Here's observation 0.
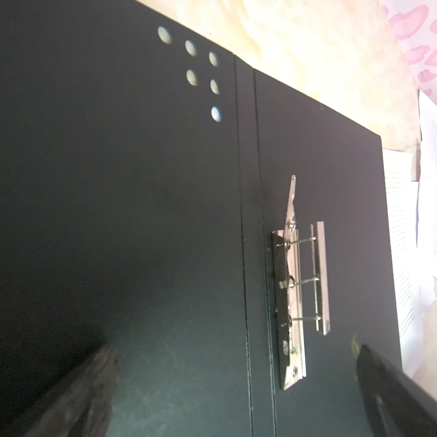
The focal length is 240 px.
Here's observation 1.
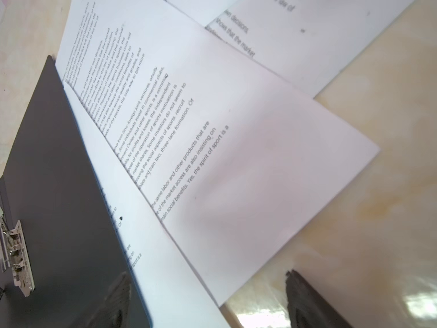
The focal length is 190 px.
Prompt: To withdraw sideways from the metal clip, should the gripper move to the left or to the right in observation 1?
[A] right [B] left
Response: [A] right

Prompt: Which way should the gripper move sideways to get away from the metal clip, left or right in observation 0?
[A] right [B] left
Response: [B] left

